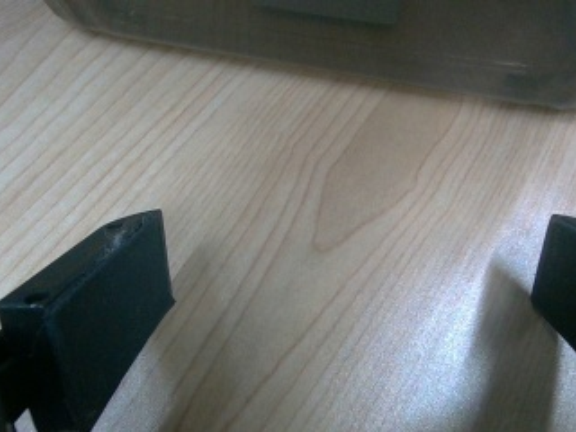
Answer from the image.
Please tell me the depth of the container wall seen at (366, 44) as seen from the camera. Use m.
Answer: It's roughly 0.112 metres from the lens.
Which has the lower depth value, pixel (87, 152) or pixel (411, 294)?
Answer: Closer: pixel (411, 294)
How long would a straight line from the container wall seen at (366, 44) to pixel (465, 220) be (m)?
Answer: 0.058 metres or so.
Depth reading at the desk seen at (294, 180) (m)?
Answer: Around 0.112 metres.
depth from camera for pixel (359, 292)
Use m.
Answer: I'd say 0.097 metres.
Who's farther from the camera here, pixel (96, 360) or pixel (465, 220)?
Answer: Probably pixel (465, 220).
